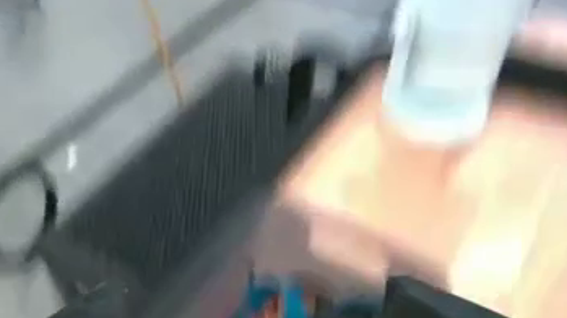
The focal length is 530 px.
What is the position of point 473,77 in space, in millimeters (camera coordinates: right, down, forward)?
(166, -72, 505)

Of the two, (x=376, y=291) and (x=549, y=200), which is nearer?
(x=376, y=291)

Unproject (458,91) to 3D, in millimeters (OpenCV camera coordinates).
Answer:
(157, -60, 516)

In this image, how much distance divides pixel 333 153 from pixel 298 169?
41 mm

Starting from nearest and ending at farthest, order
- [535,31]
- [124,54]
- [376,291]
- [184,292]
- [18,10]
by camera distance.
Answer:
[184,292] < [376,291] < [535,31] < [124,54] < [18,10]

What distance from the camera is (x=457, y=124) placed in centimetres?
54.1

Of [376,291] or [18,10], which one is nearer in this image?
[376,291]

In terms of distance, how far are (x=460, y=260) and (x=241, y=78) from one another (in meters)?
0.713

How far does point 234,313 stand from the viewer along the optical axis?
1.191 ft

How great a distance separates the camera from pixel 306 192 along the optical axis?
18.76 inches

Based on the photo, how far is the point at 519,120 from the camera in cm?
56.4

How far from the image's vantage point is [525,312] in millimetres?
399

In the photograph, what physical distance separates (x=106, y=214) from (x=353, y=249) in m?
0.550

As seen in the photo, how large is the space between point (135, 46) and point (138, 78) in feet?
0.829

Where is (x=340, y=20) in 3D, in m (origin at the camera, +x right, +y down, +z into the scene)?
(0.240, -0.614, 2.466)

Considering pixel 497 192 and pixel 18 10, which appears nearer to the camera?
pixel 497 192

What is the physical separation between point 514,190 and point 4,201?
1500 mm

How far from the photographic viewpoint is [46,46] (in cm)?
225.5

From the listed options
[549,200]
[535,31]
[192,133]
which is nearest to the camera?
[549,200]

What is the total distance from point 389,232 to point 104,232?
484 millimetres

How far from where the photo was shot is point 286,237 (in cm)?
37.3

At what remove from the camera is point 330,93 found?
562mm

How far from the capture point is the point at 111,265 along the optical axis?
0.727 m
